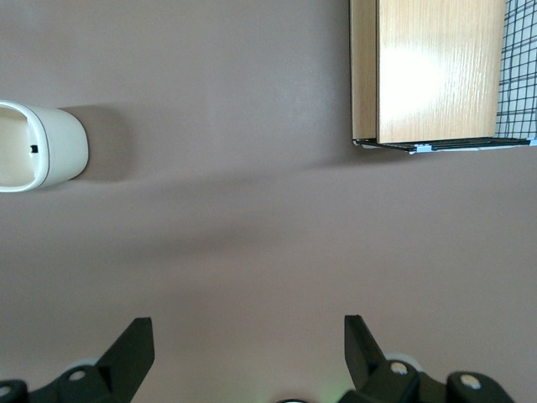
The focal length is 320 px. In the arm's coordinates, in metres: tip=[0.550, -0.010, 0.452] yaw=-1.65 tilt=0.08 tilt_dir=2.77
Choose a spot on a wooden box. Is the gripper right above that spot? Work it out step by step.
Wooden box: at (436, 72)
Going straight down, the gripper lands at: (273, 179)
Offset right in the picture ≈ 0.218 m
Offset up in the picture ≈ 0.157 m
Picture right, in the arm's axes = (cos(yaw), sin(yaw)) = (cos(-1.65), sin(-1.65)) = (-0.079, -0.997)
Picture up, in the arm's axes = (-sin(yaw), cos(yaw)) = (0.997, -0.079)
Move = offset right · picture right + offset up · picture up = 0.218 · (-0.079, -0.997) + 0.157 · (0.997, -0.079) = (0.139, -0.230) m
Target = tip + move = (0.550, -0.010) + (0.139, -0.230) = (0.689, -0.240) m
Length of the move = √(0.139² + (-0.230)²) = 0.269 m
Lined up (within 0.02 m)? 0.269 ≥ 0.02, so no
